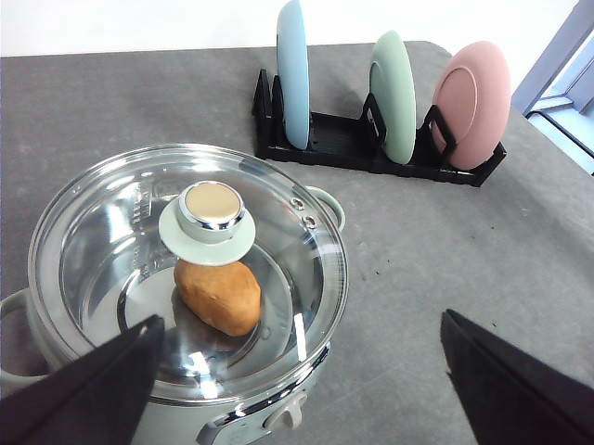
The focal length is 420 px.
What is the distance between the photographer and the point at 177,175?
40.9 cm

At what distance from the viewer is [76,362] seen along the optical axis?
0.312 ft

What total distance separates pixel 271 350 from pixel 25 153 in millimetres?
399

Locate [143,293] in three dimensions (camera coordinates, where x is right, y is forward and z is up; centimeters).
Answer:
(-16.4, 41.8, -7.1)

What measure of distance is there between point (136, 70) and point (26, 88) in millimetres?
164

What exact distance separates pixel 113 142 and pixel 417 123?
556mm

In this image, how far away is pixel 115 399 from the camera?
0.317 ft

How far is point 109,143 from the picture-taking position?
0.580m

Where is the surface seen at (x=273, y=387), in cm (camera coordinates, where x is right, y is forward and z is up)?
(-2.5, 29.5, -11.6)

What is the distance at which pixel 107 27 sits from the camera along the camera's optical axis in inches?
26.74

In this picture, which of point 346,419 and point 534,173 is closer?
point 346,419

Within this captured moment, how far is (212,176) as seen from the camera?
0.418 meters

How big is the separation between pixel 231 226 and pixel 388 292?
30.9cm

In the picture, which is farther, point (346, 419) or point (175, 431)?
point (346, 419)

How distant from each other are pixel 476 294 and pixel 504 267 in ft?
0.288

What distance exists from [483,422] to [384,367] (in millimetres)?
394

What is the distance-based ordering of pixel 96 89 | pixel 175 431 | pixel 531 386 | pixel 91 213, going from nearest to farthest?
pixel 531 386 → pixel 175 431 → pixel 91 213 → pixel 96 89

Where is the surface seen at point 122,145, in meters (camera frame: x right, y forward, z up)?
(-0.256, 0.584, 0.106)

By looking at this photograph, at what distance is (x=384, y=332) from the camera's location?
506 millimetres

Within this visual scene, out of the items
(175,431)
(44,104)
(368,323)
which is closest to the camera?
(175,431)

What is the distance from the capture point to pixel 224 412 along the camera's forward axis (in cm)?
28.3

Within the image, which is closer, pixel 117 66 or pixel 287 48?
pixel 287 48

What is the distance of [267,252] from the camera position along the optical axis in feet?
1.531
